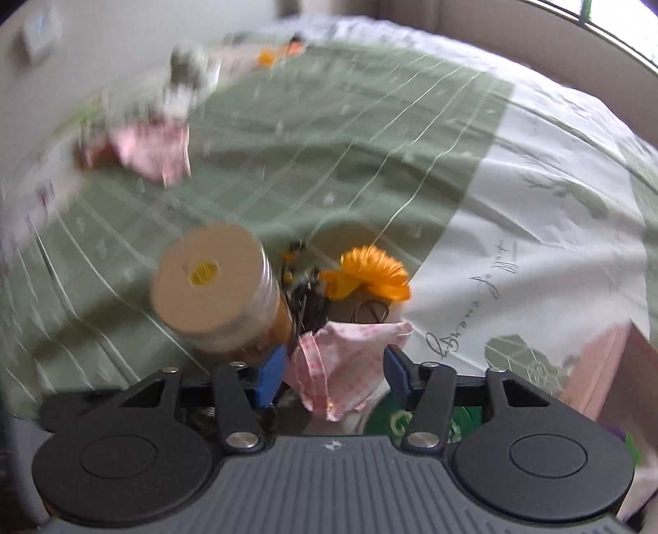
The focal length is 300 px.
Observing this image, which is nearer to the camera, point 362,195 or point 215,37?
point 362,195

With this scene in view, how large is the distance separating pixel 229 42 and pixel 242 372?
1.185m

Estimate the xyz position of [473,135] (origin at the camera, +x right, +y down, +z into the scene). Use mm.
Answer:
(214, -218, 399)

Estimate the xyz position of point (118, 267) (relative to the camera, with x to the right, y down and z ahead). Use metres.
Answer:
(-0.234, -0.010, 0.271)

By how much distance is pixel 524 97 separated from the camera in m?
0.504

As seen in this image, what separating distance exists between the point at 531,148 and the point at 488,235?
0.813 feet

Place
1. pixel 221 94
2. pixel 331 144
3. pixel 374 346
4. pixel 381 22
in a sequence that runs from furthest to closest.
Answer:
pixel 381 22 → pixel 221 94 → pixel 331 144 → pixel 374 346

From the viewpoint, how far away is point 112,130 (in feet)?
1.378

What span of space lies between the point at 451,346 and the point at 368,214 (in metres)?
0.145

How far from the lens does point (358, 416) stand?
18.3 centimetres

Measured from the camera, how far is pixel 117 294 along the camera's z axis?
23.6 cm

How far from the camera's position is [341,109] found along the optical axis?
16.98 inches

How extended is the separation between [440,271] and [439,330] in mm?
58

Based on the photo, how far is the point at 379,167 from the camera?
1.095ft

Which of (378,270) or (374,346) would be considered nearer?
(374,346)

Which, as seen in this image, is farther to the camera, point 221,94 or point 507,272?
point 221,94

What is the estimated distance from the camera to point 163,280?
6.31 inches

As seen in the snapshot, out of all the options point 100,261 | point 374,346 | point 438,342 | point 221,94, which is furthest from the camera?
point 221,94

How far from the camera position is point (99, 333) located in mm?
233

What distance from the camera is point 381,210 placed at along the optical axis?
29.8 centimetres

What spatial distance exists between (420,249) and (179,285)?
0.210m

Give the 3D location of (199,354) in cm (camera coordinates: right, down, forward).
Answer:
(-11.4, 6.6, 23.4)

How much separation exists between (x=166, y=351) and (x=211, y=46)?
111.9 cm
